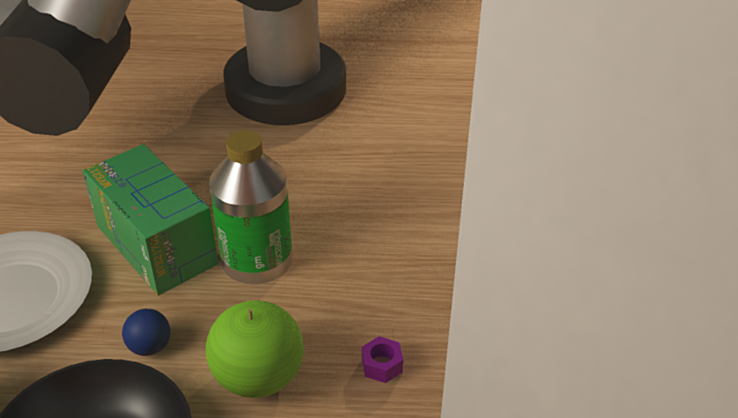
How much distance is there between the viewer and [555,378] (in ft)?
1.209

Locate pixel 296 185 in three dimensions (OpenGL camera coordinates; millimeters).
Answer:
(-76, 24, -917)

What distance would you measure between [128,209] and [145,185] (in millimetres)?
34

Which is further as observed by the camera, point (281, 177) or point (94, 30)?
point (94, 30)

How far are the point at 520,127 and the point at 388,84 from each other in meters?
0.736

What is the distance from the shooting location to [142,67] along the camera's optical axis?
108.4 centimetres

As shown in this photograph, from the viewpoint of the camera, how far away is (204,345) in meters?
0.757

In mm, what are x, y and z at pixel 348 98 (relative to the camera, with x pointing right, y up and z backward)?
(-24, 129, -1035)

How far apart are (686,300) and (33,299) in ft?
2.149

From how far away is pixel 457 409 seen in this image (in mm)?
482

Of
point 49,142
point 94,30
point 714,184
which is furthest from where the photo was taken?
point 49,142

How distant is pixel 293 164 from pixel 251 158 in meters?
0.204

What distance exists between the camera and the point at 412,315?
2.571ft

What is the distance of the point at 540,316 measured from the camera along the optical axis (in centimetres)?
36.5

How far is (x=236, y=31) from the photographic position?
114.9cm

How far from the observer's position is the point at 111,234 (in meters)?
0.836

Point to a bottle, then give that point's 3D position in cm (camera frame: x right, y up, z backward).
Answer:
[251,212], at (-10.0, -0.3, -75.3)

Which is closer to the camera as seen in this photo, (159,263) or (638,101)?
(638,101)

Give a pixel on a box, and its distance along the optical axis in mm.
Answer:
[151,218], 770 mm
